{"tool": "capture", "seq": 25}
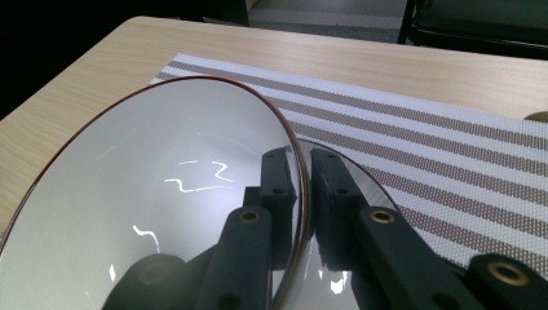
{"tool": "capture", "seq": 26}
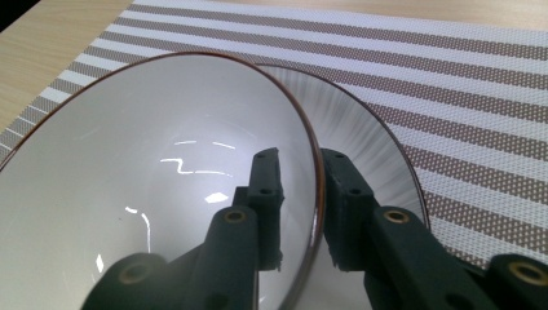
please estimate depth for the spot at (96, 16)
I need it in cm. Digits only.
30.9

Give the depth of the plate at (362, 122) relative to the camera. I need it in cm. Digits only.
13.2

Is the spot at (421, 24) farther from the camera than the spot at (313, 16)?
No.

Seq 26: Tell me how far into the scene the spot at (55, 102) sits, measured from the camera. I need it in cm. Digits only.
24.3

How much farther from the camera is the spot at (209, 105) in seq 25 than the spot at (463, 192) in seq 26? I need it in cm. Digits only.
3.9

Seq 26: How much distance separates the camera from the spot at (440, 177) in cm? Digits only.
14.0

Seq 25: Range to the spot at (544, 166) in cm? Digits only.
19.2

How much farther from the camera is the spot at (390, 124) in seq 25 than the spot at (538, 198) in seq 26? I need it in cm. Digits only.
11.0

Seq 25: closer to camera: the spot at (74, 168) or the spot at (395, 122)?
spot at (74, 168)

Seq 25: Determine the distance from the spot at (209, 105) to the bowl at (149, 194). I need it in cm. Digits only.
7.4

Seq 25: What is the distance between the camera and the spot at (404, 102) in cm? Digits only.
24.7

